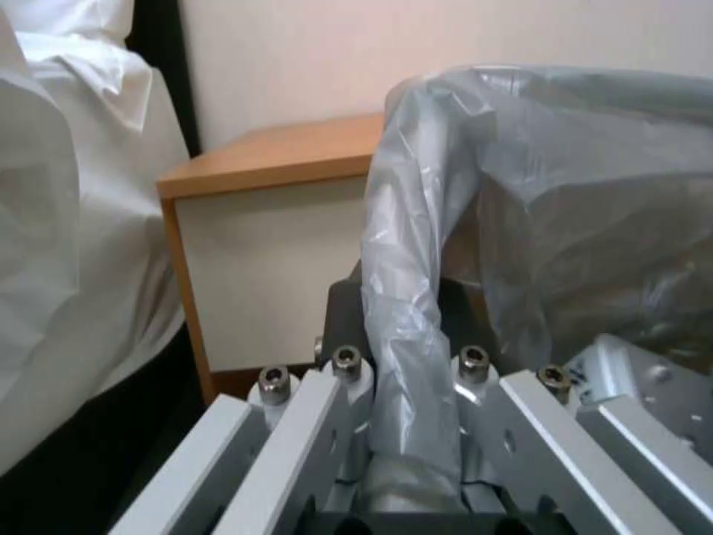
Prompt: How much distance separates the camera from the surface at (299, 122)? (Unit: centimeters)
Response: 63.8 centimeters

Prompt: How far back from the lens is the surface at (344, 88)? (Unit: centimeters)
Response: 62.2 centimeters

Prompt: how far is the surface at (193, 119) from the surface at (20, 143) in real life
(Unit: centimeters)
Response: 47.6 centimeters

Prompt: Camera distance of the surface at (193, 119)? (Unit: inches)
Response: 24.6 inches

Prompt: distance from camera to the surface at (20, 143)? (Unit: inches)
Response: 7.3 inches

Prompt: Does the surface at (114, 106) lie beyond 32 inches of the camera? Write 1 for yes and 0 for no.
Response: 0

